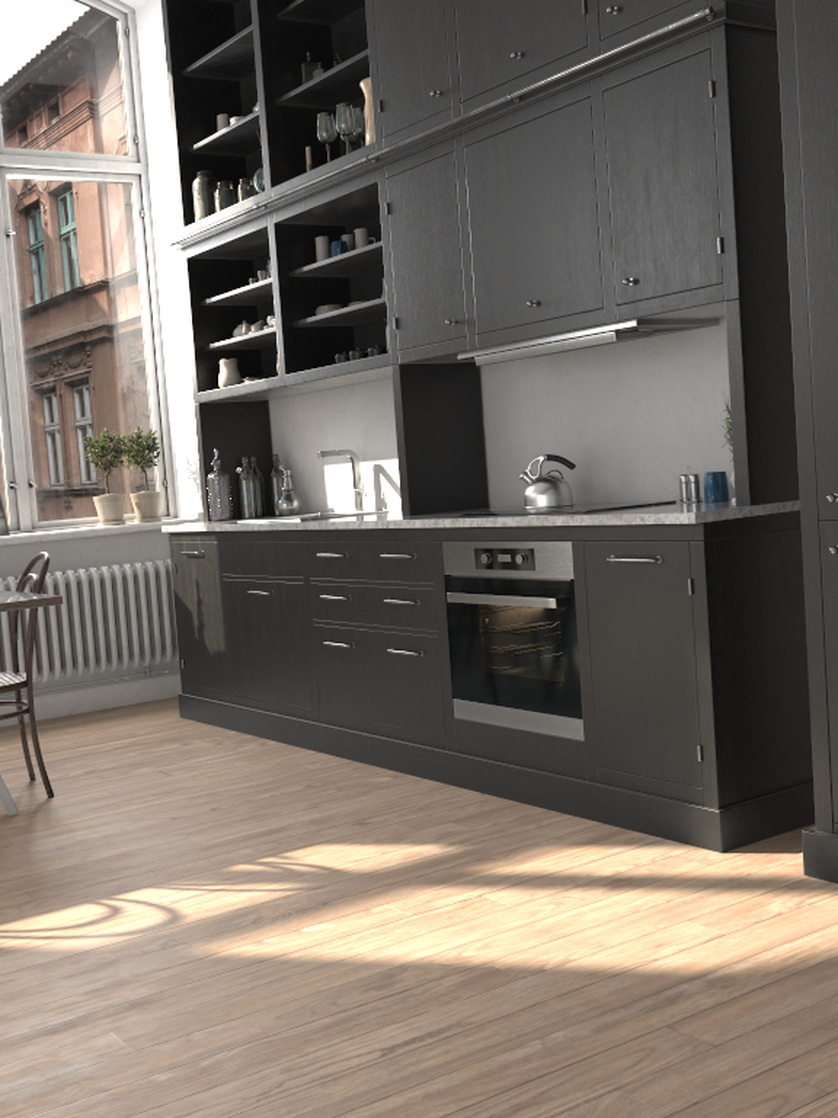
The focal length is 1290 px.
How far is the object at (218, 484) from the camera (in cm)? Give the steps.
Endpoints: (216, 449), (221, 521)
Real size ≈ 35.0 cm
Apparent size = √((221 − 216)² + (521 − 449)²) = 72 px
Depth = focal length × real size ÷ apparent size = 1290 × 35.0 ÷ 72 = 627.1 cm
